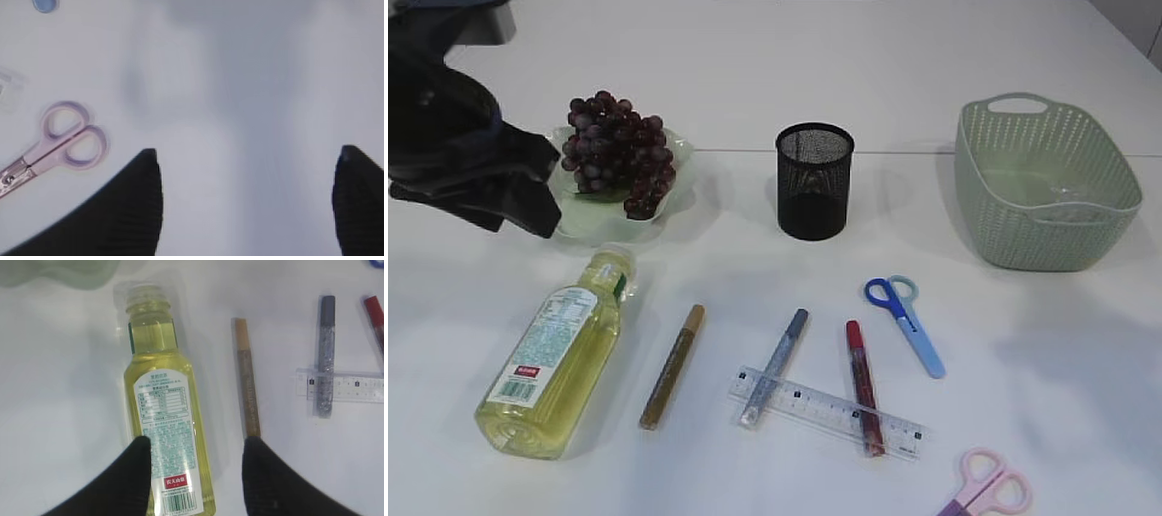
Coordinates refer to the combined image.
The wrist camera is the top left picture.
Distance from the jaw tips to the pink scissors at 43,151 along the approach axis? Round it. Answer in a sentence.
The remaining forward travel before the fingers are even with the pink scissors at 43,151 is 6 inches.
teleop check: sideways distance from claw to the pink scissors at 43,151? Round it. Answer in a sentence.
The left/right displacement of the pink scissors at 43,151 relative to the tool tip is 6 inches to the left.
